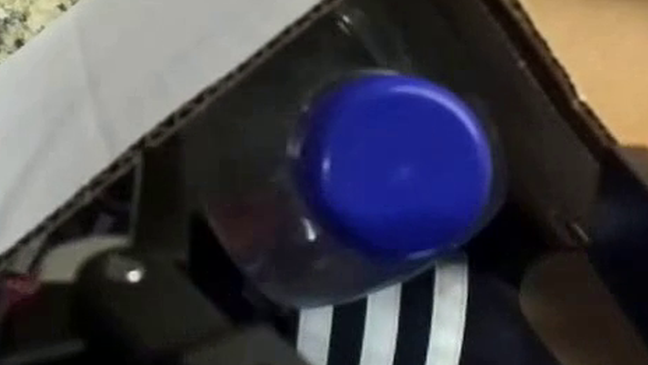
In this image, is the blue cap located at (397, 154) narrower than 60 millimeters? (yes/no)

Yes.

